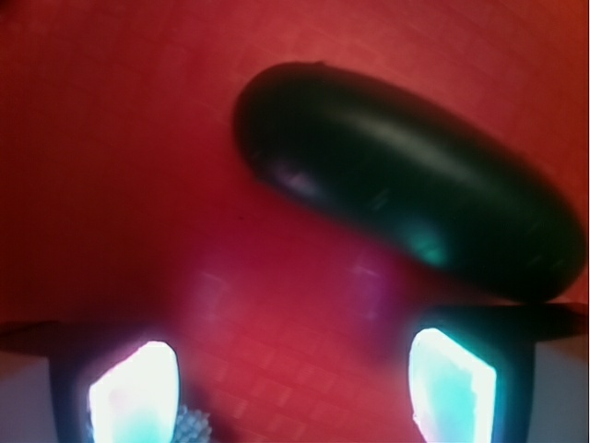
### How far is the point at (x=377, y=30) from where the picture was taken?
2.4in

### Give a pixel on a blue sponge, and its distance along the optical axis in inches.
not in this picture

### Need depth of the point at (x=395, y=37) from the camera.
2.4in

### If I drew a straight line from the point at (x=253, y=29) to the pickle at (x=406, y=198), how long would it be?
1.8in

